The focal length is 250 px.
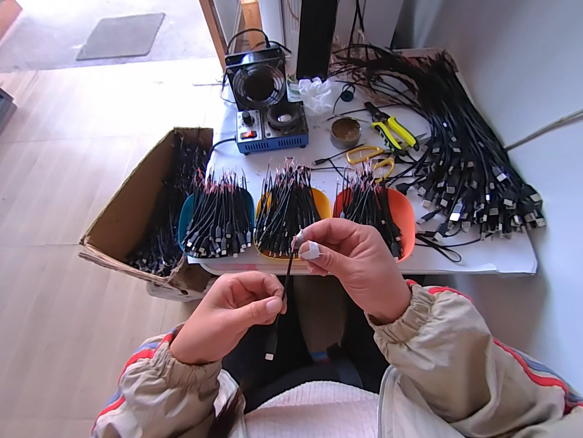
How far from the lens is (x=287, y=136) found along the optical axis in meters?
0.519

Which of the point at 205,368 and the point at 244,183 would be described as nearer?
the point at 205,368

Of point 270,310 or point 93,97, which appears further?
point 93,97

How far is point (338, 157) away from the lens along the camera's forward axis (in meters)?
0.528

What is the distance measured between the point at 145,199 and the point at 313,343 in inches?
27.86

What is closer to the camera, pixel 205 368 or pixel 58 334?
pixel 205 368

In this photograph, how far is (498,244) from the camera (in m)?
0.432

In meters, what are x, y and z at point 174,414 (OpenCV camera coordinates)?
(-0.113, 0.188, 0.243)

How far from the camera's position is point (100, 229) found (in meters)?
0.648

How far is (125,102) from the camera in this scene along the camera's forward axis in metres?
1.350

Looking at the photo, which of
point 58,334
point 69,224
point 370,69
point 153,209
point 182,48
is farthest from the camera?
point 182,48

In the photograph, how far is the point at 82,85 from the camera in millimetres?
1420

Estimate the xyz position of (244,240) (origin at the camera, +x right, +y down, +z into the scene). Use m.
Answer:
(-0.080, 0.037, 0.432)

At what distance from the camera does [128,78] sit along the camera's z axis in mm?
1404

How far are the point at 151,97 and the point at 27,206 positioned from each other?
0.778 m

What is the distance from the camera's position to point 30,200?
113.1 centimetres

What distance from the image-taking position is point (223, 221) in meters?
0.446

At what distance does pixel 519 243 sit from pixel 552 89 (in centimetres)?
24.7

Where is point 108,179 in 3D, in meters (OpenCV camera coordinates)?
(-0.872, -0.189, 1.197)

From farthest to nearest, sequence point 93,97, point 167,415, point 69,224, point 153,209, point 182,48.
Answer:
point 182,48 > point 93,97 > point 69,224 > point 153,209 > point 167,415

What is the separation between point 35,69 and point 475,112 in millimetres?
2281

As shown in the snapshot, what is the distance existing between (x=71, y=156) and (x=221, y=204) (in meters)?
1.244

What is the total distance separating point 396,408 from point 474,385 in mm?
77
